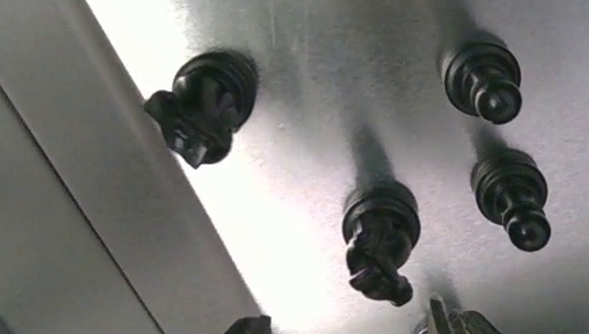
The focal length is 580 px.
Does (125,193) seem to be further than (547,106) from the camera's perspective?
Yes

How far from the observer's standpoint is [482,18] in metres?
0.12

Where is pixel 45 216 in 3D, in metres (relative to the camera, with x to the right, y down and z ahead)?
(-0.060, 0.012, 0.149)

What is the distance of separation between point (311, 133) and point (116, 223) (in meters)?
0.05

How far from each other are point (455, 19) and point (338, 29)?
2.4cm

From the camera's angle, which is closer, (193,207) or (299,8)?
(299,8)

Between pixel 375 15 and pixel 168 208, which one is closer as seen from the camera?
pixel 375 15

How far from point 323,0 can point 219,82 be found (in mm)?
27

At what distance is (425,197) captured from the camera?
134mm

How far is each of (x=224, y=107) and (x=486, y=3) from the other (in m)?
0.06

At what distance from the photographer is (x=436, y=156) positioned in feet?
0.43

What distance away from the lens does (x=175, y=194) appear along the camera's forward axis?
142 mm

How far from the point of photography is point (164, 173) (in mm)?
140

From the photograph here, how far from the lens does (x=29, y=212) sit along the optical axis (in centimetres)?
14.9

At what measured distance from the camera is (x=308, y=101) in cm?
12.9

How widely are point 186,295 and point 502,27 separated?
0.10 m

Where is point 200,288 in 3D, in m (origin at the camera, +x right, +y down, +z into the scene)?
(-0.023, 0.031, 0.152)

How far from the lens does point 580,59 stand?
117mm

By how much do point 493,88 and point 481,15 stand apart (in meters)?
0.02

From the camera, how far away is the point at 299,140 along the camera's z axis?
13.3 centimetres

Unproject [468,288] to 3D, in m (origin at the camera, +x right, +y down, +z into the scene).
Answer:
(0.044, 0.030, 0.143)
